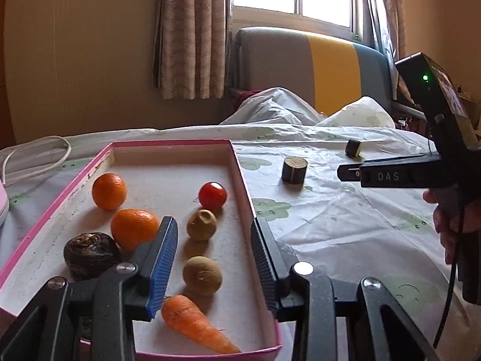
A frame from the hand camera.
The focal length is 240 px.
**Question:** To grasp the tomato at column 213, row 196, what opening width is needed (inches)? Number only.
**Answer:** 1.1

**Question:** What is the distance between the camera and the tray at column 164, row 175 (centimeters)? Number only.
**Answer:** 31.2

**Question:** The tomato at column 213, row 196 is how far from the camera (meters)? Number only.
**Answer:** 0.234

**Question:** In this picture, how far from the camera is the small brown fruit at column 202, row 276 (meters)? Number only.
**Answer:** 0.140

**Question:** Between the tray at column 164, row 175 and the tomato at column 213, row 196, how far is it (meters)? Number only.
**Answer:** 0.103

